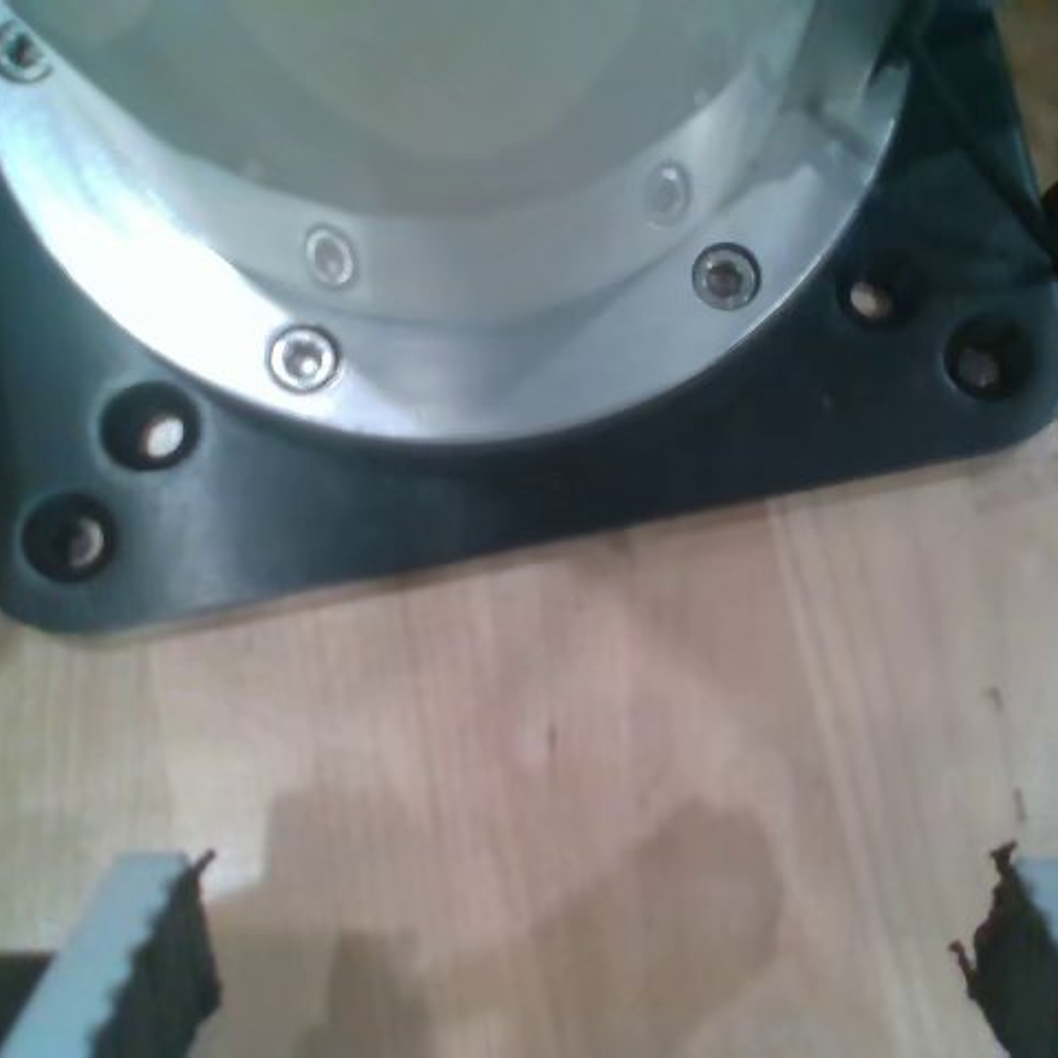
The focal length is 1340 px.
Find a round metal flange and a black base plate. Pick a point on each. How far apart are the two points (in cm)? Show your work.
Round metal flange: pixel (519, 318), depth ≈ 16.7 cm
Black base plate: pixel (274, 508), depth ≈ 17.6 cm
Gap across the image ≈ 4.0 cm
Depth gap = 17.6 - 16.7 = 0.9 cm
Distance = sqrt(gap across the image^2 + depth gap^2) = sqrt(4.0^2 + 0.9^2) = 4.1 cm
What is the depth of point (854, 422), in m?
0.179
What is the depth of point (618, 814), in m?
0.177
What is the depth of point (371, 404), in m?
0.167
